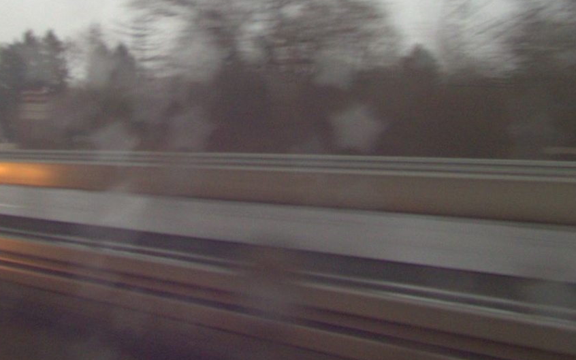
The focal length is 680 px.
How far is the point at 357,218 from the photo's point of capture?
332cm

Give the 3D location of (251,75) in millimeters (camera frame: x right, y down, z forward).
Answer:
(-2391, -6699, 44604)

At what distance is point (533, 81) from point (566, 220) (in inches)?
1031

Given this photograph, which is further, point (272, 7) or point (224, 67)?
point (224, 67)

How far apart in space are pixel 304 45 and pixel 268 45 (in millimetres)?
8235

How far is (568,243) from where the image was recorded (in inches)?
114

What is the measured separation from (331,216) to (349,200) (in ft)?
0.39

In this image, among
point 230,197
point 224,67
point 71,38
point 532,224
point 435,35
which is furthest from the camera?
point 435,35

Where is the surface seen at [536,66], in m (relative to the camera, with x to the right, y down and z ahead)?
(9.04, -4.18, 27.24)

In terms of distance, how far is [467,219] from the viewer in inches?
124

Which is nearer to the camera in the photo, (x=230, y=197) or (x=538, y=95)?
(x=230, y=197)

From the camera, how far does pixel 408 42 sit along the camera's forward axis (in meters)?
29.2

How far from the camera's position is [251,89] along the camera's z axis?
146ft

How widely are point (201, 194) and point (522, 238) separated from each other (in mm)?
1646

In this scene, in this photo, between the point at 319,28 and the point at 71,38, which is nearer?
the point at 71,38

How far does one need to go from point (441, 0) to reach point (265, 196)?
179ft

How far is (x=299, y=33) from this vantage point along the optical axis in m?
39.8

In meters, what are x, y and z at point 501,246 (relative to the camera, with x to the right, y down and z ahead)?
(0.84, 0.25, 3.02)

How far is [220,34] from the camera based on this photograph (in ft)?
139

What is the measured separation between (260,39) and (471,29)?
12736 millimetres

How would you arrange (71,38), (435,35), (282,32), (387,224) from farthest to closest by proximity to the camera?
1. (435,35)
2. (282,32)
3. (71,38)
4. (387,224)

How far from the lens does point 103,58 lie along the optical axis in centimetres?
7031

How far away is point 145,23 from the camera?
58.3 m
